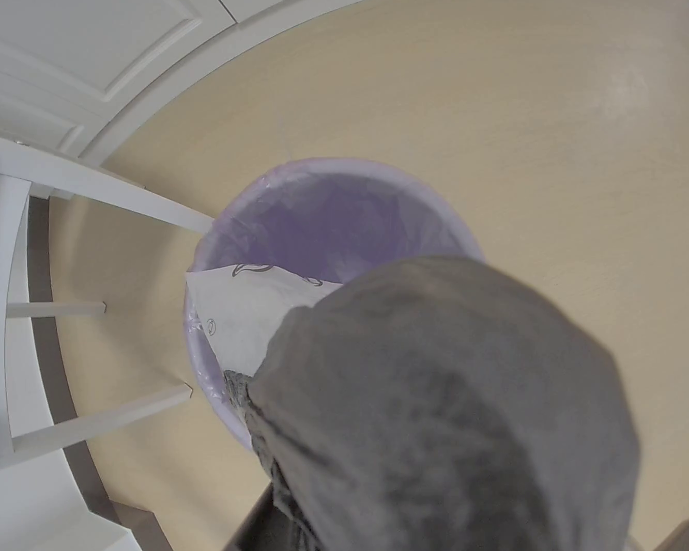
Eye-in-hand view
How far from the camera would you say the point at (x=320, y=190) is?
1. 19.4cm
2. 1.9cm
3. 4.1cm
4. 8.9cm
1
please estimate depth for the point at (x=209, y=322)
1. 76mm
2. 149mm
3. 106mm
2
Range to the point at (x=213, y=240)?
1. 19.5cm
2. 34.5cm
1
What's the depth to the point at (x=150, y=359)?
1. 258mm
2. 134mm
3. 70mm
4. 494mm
4
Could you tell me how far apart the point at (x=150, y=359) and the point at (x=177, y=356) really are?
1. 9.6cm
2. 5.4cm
1
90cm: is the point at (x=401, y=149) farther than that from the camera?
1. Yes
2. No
2
